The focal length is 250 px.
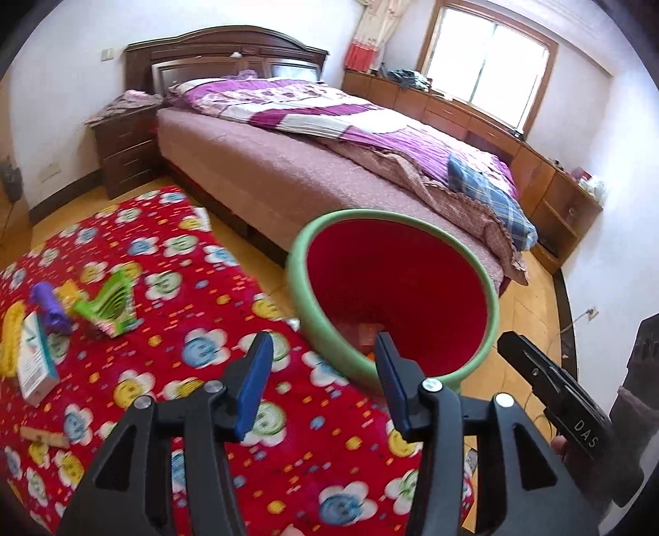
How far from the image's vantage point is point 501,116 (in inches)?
79.68

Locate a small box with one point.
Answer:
(35, 363)

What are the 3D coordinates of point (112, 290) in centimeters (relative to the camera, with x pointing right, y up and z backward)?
(-20.6, -1.7, -17.8)

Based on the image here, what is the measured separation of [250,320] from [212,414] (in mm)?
142

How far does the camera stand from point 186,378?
157mm

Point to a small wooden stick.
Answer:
(43, 437)

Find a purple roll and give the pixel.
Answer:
[52, 309]

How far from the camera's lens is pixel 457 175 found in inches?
22.99

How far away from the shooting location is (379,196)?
2.144ft

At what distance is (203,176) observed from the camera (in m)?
0.997

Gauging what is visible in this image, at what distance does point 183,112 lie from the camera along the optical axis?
1.029 meters

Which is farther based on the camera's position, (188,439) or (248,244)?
(248,244)

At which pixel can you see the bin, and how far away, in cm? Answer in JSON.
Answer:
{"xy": [396, 285], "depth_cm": 39.8}

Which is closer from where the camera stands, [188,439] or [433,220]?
[188,439]

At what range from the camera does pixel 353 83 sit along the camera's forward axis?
2532mm

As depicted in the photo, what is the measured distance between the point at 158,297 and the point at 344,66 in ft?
11.267

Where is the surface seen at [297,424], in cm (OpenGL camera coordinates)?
(-2.1, -10.7, -15.6)

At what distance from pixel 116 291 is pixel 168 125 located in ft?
4.374

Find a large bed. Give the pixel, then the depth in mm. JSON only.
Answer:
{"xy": [330, 165], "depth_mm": 740}

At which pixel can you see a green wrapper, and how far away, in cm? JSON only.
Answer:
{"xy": [109, 305], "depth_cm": 17.2}

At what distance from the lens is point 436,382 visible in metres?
0.074

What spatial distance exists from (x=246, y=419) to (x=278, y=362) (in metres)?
0.113

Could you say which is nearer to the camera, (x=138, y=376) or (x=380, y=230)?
(x=138, y=376)
